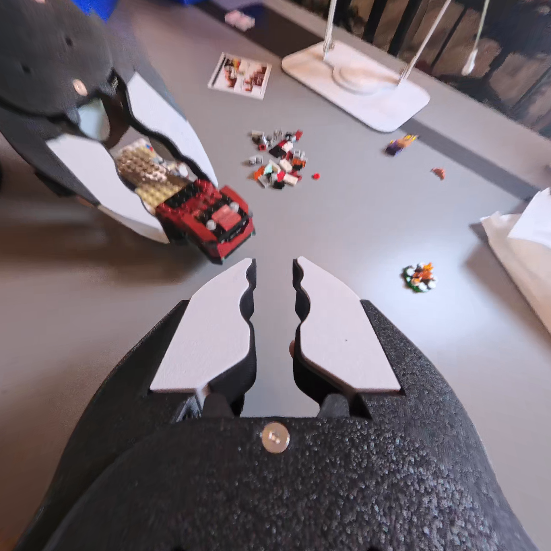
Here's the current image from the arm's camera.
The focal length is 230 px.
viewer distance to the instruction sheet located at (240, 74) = 36 cm
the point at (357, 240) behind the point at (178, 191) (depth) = 5 cm
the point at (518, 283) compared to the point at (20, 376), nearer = the point at (20, 376)
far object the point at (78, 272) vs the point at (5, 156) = the point at (5, 156)
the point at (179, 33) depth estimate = 39 cm
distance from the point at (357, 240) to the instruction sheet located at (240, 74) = 33 cm
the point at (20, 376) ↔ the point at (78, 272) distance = 9 cm
